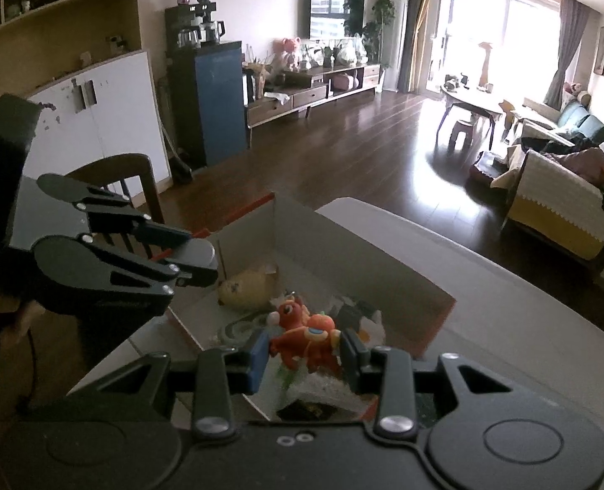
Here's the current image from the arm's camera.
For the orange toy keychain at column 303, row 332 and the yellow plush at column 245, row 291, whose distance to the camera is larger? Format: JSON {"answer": "yellow plush"}
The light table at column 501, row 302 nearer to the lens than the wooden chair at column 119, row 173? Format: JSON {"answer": true}
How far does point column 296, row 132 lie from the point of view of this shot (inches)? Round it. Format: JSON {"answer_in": 107}
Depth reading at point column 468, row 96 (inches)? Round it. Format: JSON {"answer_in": 105}
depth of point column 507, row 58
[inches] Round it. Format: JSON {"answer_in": 117}
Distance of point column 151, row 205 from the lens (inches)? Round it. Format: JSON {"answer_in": 34}
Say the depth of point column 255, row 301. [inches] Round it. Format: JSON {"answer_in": 15}
